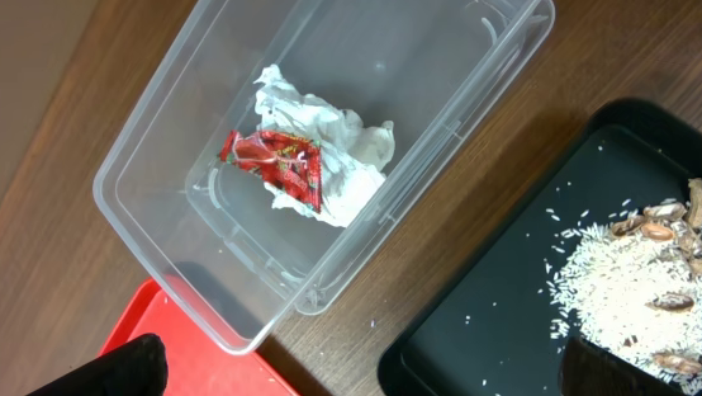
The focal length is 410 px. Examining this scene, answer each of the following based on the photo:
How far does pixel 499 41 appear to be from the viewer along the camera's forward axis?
224mm

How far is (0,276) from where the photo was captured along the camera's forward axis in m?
0.519

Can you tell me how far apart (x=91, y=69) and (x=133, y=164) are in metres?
0.208

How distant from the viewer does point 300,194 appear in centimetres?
32.5

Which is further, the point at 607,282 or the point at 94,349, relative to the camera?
the point at 94,349

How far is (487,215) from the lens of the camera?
31.8 centimetres

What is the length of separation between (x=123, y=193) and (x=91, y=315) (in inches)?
8.63

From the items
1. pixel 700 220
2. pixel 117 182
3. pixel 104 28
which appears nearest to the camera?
pixel 700 220

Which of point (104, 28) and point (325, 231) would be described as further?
point (104, 28)

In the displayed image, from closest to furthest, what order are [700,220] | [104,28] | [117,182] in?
[700,220]
[117,182]
[104,28]

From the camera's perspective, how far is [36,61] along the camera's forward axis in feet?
1.608

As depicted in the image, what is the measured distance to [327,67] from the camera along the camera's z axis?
14.18 inches

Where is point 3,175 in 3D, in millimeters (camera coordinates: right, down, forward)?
(-429, -27, 515)

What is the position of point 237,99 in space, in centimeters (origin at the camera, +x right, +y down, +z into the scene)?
(-10.4, -9.0, 38.3)

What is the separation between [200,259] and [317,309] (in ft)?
0.358

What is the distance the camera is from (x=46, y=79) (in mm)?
485

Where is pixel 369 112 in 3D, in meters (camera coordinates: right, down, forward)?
(0.016, -0.072, 0.347)

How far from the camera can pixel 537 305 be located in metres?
0.303

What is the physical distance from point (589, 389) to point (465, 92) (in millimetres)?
179

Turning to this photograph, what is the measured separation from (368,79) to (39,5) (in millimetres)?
419

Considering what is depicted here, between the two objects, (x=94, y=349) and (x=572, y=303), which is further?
(x=94, y=349)

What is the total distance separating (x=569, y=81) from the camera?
297 mm

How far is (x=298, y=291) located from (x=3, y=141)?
1.581 ft
